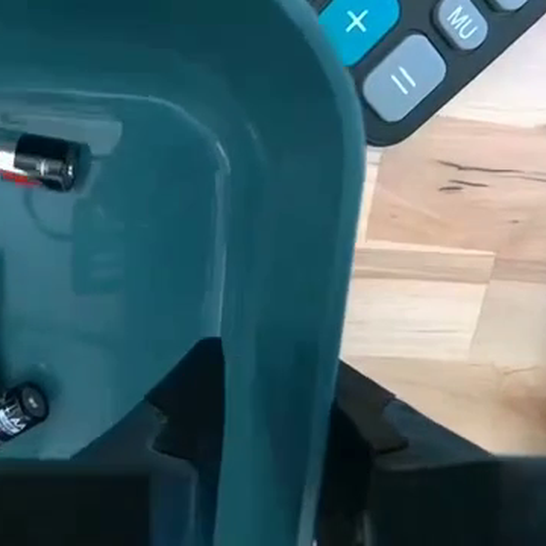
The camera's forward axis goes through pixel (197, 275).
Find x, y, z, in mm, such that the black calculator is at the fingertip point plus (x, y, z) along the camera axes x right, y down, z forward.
(50, -83, 28)

